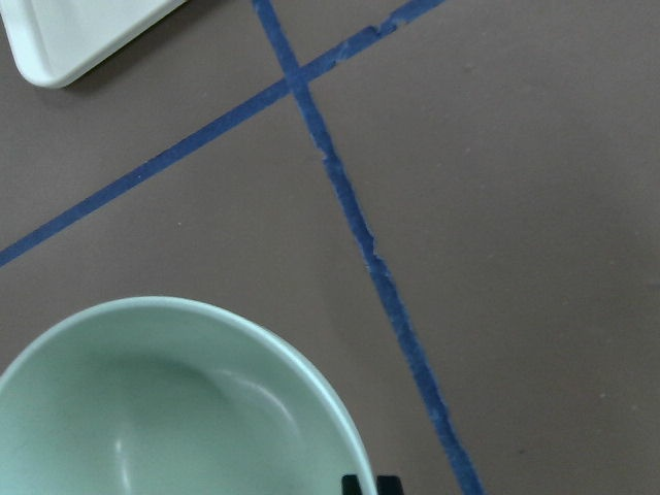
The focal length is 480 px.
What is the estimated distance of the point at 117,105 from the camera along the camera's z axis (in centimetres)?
29.9

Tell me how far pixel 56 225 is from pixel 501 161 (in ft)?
0.907

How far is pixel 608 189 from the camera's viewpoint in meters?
0.206

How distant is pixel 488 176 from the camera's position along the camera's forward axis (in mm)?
223

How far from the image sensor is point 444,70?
0.760 ft

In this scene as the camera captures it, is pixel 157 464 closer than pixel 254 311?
Yes

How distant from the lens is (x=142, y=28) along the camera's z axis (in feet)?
0.931

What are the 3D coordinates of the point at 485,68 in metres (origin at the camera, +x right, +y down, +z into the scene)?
(0.073, -0.084, 0.225)

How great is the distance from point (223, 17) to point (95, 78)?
9.7cm

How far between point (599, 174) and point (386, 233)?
9.8cm

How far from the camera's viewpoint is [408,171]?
23.5 centimetres

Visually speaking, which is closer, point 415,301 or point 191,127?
point 415,301

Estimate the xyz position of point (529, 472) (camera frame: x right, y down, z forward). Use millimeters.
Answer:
(88, 101, 211)

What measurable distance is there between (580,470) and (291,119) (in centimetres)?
21.7

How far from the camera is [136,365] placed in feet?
0.667

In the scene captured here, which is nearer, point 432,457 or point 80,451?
point 80,451

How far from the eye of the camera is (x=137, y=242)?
11.40 inches

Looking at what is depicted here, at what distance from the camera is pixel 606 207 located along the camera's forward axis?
0.676 ft

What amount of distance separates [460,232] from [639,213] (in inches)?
2.92

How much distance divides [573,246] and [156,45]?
25.9cm

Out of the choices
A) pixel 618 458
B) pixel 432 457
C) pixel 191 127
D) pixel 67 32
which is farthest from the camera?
pixel 67 32

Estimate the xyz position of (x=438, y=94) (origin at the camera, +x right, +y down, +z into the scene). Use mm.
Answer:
(52, -74, 232)

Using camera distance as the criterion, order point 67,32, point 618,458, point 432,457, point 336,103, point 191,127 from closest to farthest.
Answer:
point 618,458, point 432,457, point 336,103, point 191,127, point 67,32
